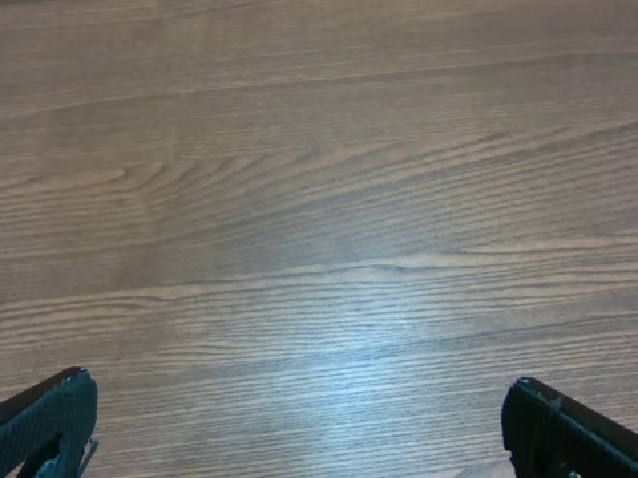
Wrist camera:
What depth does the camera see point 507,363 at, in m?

0.334 metres

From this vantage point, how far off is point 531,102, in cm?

45.6 centimetres

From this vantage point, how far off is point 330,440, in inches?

11.9 inches

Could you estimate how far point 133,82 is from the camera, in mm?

441 millimetres

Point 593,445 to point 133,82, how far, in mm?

482 millimetres

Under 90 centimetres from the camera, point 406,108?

yes

